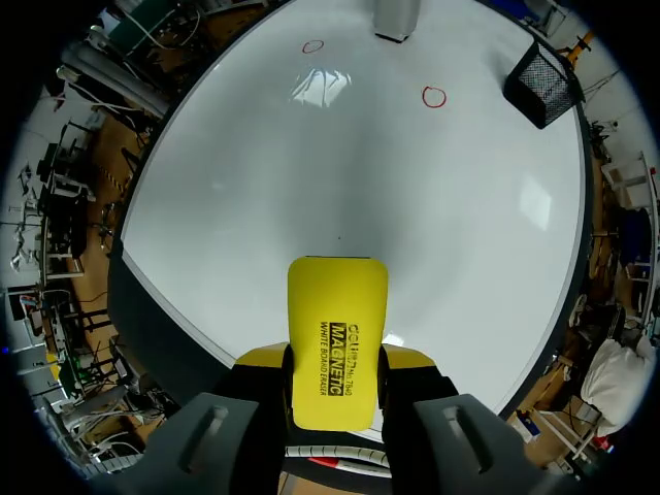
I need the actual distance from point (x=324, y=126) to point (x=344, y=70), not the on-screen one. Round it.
9 cm
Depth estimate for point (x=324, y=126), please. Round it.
18 cm
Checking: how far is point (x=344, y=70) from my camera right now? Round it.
18 cm
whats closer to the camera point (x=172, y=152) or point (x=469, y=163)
point (x=469, y=163)
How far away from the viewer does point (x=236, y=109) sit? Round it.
19 cm
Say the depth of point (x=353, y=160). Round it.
18 cm
